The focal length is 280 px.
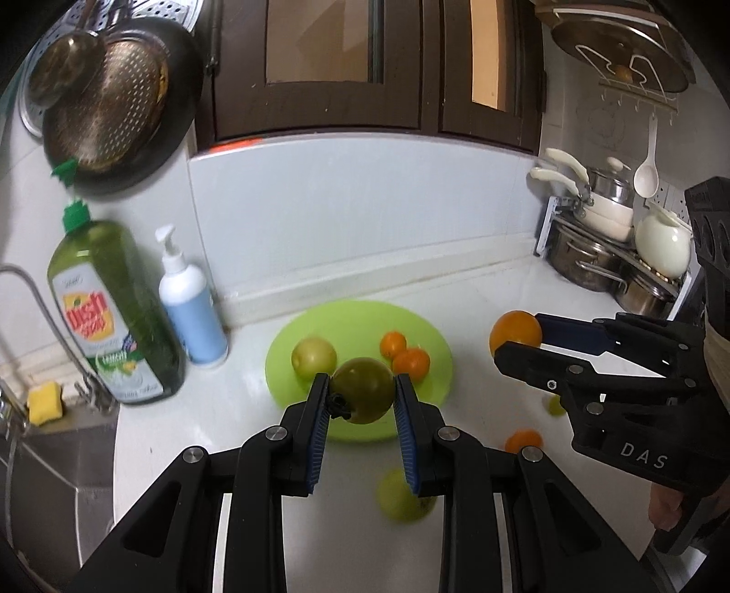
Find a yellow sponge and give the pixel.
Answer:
[44,404]

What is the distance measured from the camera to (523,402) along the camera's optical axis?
28.6 cm

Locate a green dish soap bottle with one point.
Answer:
(114, 310)

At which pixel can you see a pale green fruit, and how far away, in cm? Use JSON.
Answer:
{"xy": [314, 357], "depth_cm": 29.2}

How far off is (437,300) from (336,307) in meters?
0.171

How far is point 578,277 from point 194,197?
75.0 centimetres

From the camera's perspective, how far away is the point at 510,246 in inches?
22.48

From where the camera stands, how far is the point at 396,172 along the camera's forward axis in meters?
0.382

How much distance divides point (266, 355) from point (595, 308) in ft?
2.089

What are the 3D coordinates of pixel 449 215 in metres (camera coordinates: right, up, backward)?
(0.159, 0.170, -0.469)

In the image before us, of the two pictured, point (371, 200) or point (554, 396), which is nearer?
point (554, 396)

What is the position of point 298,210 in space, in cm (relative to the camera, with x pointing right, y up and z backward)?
(-8.5, 13.5, -35.7)

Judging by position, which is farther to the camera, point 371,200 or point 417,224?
point 417,224

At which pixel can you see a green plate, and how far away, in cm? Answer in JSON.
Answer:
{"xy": [411, 329], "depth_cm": 37.5}

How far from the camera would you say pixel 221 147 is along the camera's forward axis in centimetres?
28.9

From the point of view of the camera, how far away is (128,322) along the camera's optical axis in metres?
0.210

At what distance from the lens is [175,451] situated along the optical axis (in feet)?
0.740

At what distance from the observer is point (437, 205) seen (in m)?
0.447

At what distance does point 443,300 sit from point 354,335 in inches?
6.80

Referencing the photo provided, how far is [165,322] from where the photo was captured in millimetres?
280

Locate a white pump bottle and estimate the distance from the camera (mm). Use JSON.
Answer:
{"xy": [192, 297], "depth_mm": 263}

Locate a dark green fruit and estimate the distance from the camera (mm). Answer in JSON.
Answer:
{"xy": [363, 390], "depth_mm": 105}

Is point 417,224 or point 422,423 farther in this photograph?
point 417,224
